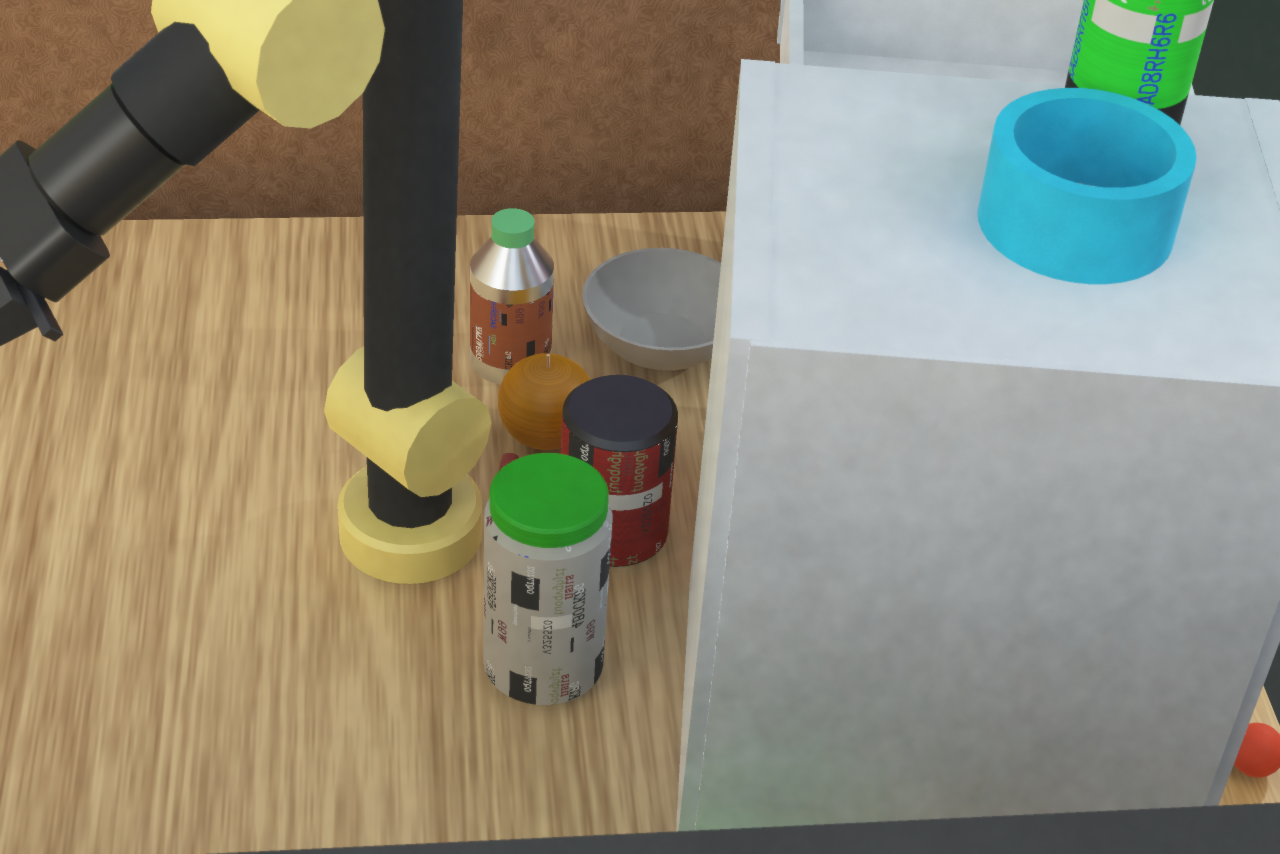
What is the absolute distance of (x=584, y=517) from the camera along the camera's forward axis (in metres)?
1.18

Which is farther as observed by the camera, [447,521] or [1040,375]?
[447,521]

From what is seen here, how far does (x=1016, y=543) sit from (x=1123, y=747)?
16.1 cm

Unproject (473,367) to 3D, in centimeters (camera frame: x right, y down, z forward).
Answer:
(-12.1, -4.3, 150.6)

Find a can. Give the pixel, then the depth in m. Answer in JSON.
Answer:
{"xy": [626, 456], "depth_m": 1.292}

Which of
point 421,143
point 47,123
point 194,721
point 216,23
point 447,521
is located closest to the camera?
point 216,23

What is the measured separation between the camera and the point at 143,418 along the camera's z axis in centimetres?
144.8

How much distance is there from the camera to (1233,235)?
39.29 inches

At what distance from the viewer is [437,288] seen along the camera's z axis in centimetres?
121.5

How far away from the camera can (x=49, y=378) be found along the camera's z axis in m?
1.48

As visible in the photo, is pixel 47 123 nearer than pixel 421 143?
No

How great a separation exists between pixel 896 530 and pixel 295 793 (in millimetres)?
427

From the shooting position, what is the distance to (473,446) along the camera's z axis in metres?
1.30

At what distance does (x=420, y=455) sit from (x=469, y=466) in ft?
0.17

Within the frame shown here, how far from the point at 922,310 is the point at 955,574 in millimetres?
140

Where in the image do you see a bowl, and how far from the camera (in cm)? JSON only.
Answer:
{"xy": [655, 306], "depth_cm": 156.3}

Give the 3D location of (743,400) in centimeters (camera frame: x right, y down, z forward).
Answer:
(4.7, -1.2, 93.9)

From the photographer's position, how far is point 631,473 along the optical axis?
4.274 feet

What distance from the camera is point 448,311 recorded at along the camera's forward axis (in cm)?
123.6
